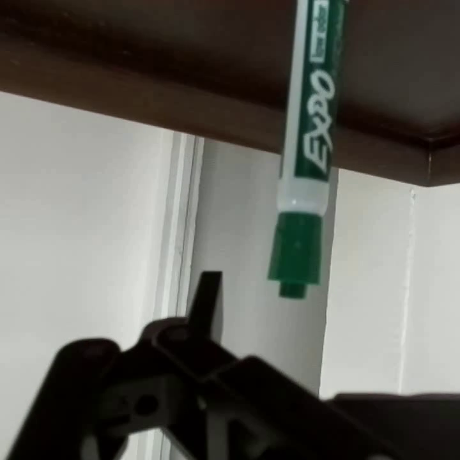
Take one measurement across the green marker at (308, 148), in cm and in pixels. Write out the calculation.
True size ~ 1.6 cm
Edges: (284, 146), (332, 151)
Apparent size = sqrt((332 - 284)**2 + (151 - 146)**2) = 48 px
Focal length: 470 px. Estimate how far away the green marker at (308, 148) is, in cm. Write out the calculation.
Distance = focal length * true size / apparent size = 470 * 1.6 / 48 = 15.7 cm
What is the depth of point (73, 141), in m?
1.270
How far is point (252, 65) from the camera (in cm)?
26.7
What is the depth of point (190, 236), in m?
1.281
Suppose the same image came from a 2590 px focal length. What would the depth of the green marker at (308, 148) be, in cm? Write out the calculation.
Distance = focal length * true size / apparent size = 2590 * 1.6 / 48 = 86.3 cm
